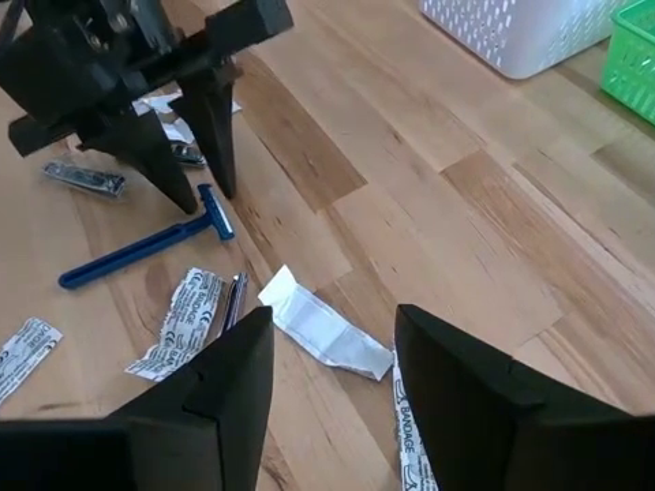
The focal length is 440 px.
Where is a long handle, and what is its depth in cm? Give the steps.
Position in the image: (164, 239)
Edges: (61, 285), (208, 220)
Size in pixels = sqrt((208 - 61)**2 + (285 - 220)**2) = 161 px
Physical size ~ 10.1 cm
Depth = focal length * physical size / size in pixels = 440 * 10.1 / 161 = 27.6 cm
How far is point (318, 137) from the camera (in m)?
0.330
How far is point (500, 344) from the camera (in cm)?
23.9
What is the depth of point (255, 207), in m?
0.303
